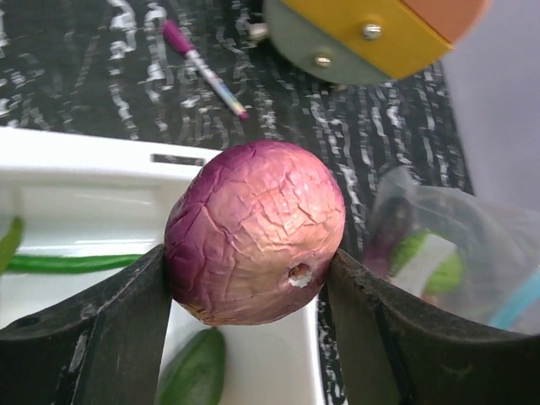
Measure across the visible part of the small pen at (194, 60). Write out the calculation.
Physical span ≈ 13.8 cm
Opposite edges: (164, 24), (243, 119)
Span in the image = sqrt((243 - 164)^2 + (119 - 24)^2) = 124 px
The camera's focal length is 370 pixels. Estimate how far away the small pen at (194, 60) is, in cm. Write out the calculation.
Distance from the camera = focal length * physical span / span in the image = 370 * 13.8 / 124 = 41.2 cm
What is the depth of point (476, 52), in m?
0.790
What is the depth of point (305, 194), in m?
0.118
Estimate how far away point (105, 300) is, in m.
0.086
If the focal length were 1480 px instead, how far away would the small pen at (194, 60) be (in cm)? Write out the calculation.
Distance from the camera = focal length * physical span / span in the image = 1480 * 13.8 / 124 = 164.7 cm
